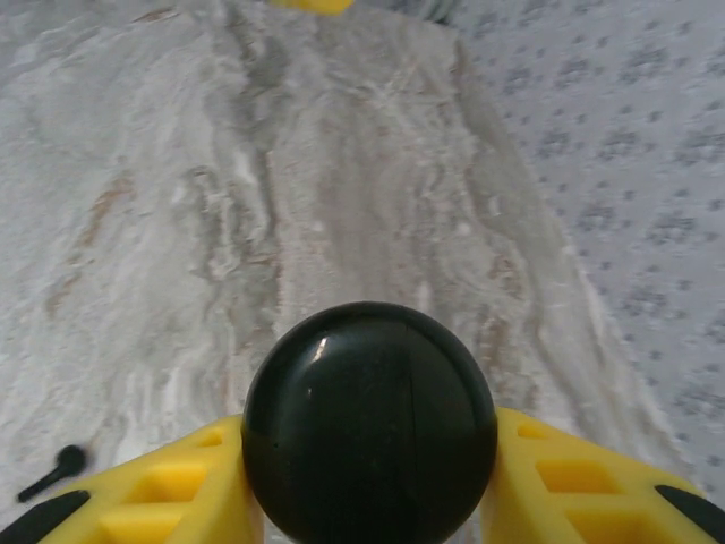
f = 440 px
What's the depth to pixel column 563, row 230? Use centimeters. 56.6 cm
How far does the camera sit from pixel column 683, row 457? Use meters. 0.466 m
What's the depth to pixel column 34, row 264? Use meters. 0.276 m
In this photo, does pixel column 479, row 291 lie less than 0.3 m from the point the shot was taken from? nope
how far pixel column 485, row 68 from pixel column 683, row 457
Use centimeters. 57.2 cm
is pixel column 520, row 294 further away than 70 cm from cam nope
